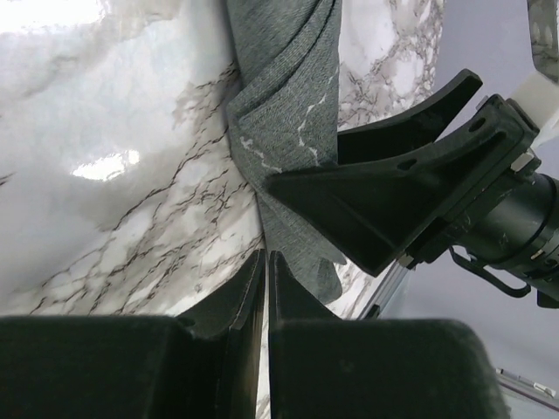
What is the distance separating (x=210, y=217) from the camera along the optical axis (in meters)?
0.201

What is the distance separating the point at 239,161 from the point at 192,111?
4.2cm

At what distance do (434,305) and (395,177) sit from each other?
0.707 m

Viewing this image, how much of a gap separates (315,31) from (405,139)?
9.4cm

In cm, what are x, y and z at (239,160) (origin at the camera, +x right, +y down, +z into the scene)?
(-2.5, -3.1, 20.0)

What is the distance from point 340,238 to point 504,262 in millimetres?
91

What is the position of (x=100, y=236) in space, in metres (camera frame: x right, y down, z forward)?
(-0.079, 0.010, 0.147)

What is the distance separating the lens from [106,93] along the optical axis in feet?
0.439

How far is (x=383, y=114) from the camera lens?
15.13 inches

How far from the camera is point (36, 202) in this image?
0.406 ft

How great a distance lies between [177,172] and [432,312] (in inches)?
30.29

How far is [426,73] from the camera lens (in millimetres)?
479

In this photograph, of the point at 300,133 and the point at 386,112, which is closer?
the point at 300,133

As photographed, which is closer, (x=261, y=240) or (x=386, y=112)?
(x=261, y=240)

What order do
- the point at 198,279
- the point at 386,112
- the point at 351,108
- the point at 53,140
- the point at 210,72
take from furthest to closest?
the point at 386,112, the point at 351,108, the point at 198,279, the point at 210,72, the point at 53,140

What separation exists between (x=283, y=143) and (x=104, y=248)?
0.334ft

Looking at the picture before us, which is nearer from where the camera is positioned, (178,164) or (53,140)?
(53,140)

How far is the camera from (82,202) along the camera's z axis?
13.8 cm

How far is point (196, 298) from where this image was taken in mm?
210

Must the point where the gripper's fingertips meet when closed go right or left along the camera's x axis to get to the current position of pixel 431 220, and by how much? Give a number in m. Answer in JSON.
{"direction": "right", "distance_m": 0.079}

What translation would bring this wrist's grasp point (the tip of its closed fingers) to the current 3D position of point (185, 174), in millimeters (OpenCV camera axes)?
(-44, -39, 28)

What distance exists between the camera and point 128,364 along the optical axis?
0.031 metres

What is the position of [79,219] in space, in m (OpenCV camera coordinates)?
(-0.082, 0.002, 0.138)

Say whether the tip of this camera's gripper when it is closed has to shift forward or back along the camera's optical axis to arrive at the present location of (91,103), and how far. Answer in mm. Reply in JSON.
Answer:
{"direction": "back", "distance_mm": 19}

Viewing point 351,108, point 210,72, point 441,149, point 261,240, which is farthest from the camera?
point 351,108

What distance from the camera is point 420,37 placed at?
41.8cm

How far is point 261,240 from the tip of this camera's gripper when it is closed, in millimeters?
103
